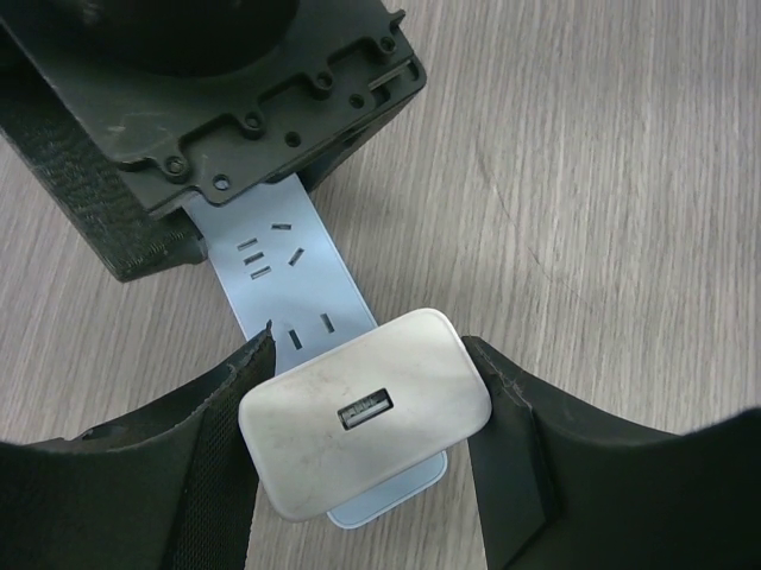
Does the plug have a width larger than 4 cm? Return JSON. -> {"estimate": false}
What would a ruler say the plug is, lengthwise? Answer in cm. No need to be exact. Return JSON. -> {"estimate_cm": 5}
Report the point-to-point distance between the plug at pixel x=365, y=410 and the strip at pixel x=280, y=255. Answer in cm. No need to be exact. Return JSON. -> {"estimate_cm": 9}
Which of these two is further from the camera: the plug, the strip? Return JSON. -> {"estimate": "strip"}
